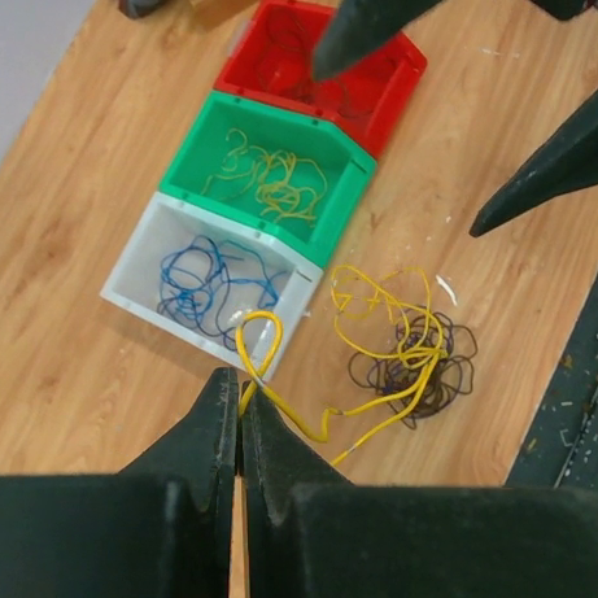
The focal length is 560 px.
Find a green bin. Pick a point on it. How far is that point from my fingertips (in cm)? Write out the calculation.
Where the fingertips would meet: pixel (239, 387), depth ≈ 14.9 cm
Green bin: pixel (188, 143), depth ≈ 56.8 cm
Forward = object depth − fingertip depth = 56.8 − 14.9 = 41.9 cm
Right of the fingertips ≈ -5.3 cm
Down from the fingertips ≈ -19.5 cm
Total distance = √(forward² + right² + down²) = √(41.9² + (-5.3)² + (-19.5)²) = 46.5 cm
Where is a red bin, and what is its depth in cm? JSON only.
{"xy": [240, 52], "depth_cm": 57.9}
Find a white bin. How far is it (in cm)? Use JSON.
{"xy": [130, 247], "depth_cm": 55.9}
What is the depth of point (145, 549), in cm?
3.3
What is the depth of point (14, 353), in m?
0.67
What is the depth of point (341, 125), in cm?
53.1
